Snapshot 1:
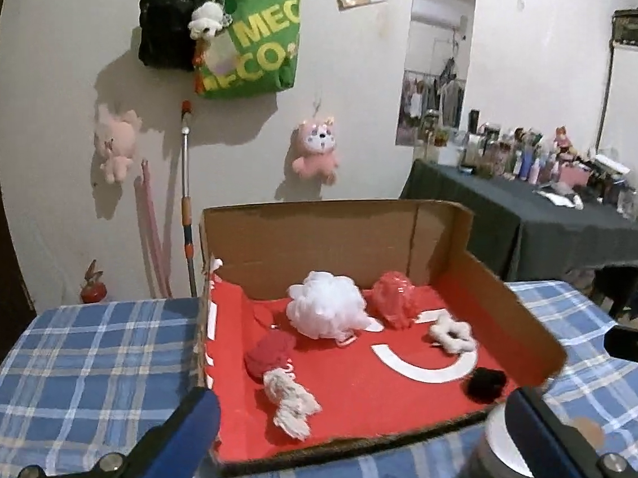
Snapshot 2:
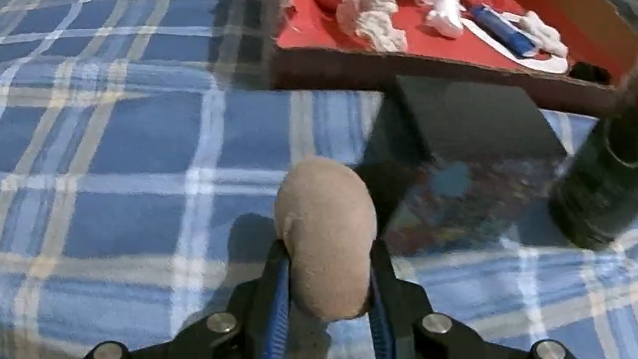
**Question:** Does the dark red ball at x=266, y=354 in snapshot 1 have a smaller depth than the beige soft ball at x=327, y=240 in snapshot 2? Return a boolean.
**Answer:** False

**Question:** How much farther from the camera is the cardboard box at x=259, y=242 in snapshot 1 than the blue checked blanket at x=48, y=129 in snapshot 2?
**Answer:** 24.7 centimetres

